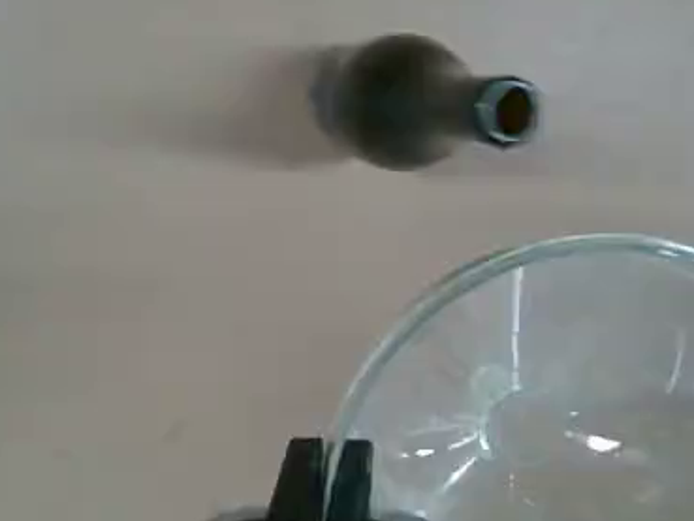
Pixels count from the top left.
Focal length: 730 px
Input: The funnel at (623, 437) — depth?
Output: around 0.165m
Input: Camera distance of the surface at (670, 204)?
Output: around 0.635m
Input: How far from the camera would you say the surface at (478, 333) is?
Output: around 0.155m
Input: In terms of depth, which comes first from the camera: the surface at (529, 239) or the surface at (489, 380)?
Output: the surface at (489, 380)
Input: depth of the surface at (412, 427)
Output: around 0.154m
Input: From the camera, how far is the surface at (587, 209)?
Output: around 0.622m
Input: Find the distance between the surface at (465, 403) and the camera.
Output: around 0.158m
